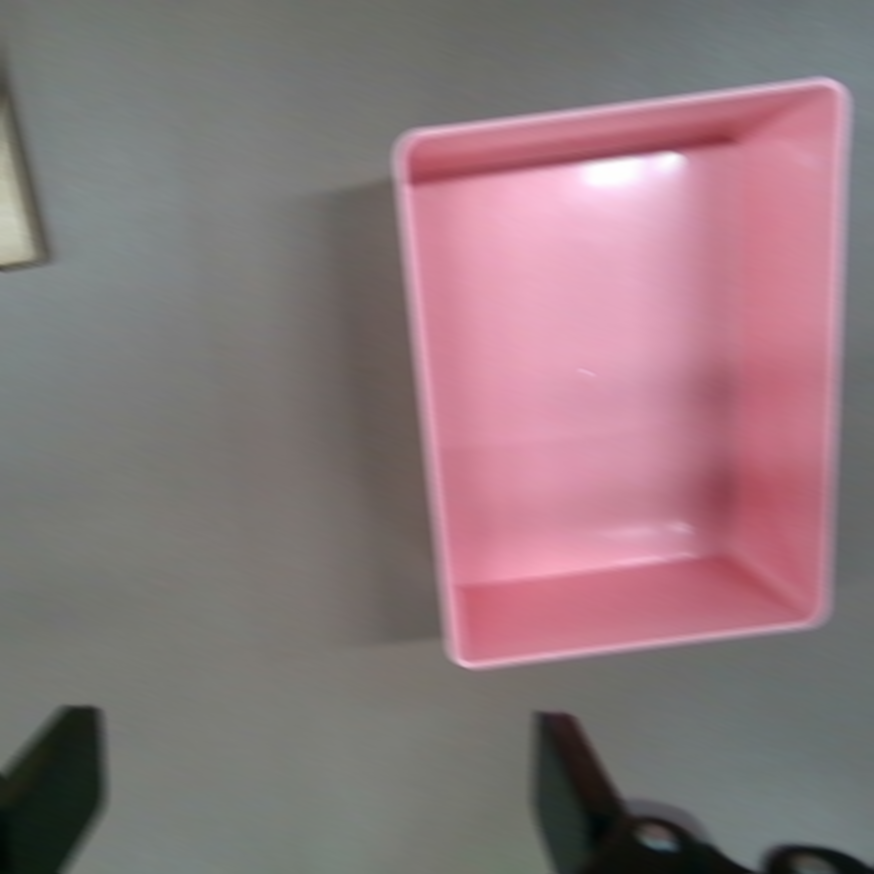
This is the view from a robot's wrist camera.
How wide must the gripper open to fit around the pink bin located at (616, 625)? It's about 258 millimetres across.
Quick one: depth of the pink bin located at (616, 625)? That's 492 millimetres.
